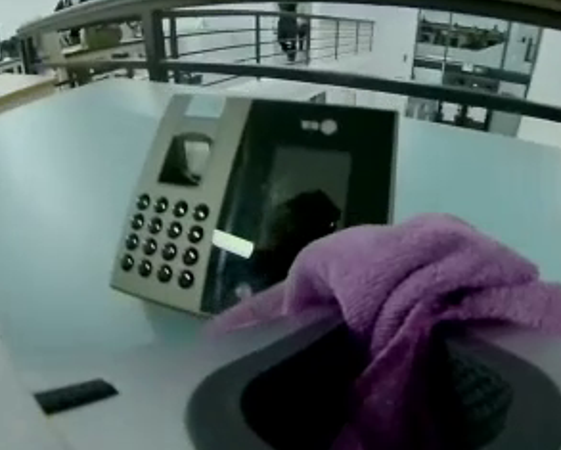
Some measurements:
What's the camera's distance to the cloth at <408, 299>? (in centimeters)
around 8.6 centimeters

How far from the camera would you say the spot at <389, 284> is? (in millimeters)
around 92 millimeters

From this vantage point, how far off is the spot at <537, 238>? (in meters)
around 0.188 meters

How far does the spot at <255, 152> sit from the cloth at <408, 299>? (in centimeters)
around 11.7 centimeters

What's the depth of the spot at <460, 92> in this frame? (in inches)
around 17.2 inches

